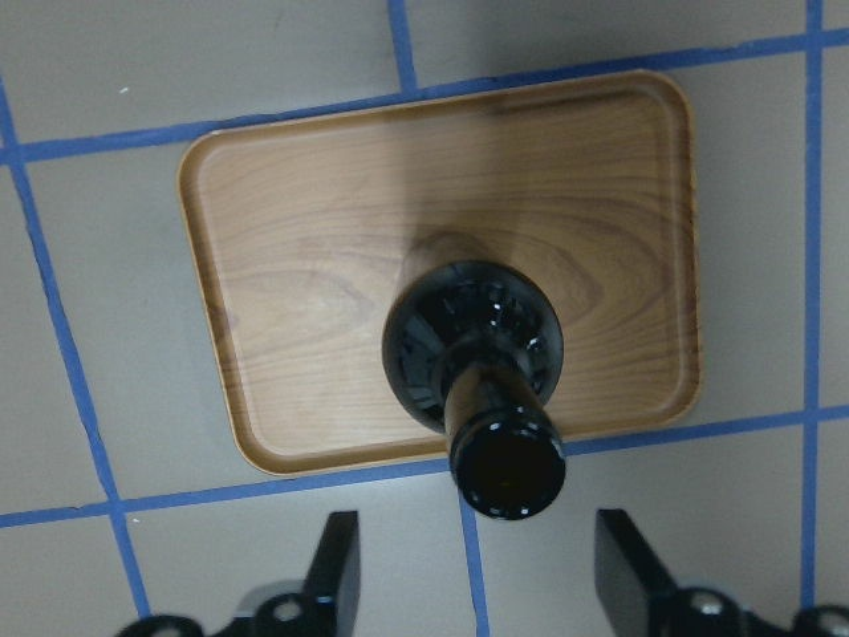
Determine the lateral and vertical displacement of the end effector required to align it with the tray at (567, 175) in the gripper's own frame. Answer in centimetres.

7.3 to the right; 12.3 up

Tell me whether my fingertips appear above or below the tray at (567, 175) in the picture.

below

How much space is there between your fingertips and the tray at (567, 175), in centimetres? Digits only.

27.1

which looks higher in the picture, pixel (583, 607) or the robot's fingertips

the robot's fingertips

